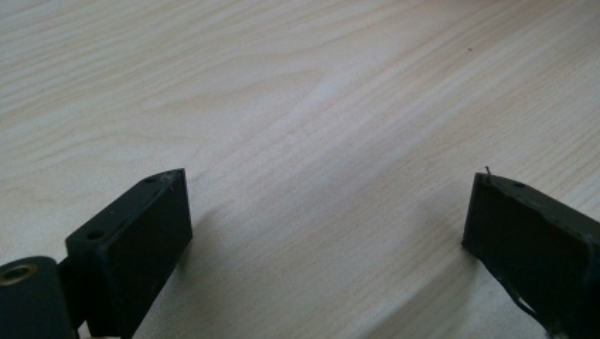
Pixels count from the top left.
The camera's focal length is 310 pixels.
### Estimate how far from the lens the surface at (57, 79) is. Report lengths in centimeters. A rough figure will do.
about 13 centimeters

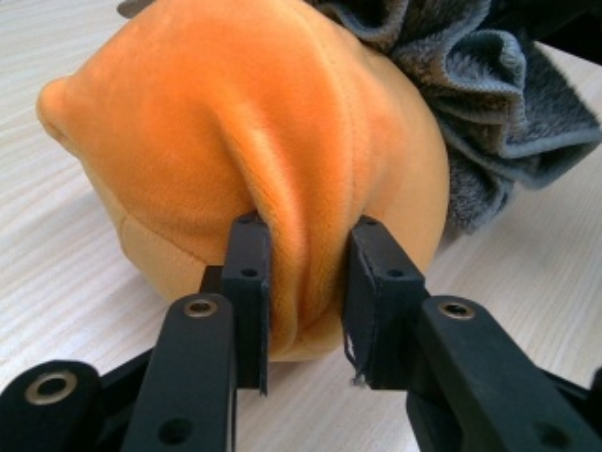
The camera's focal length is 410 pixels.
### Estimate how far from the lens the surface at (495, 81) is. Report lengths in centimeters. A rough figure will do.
about 15 centimeters

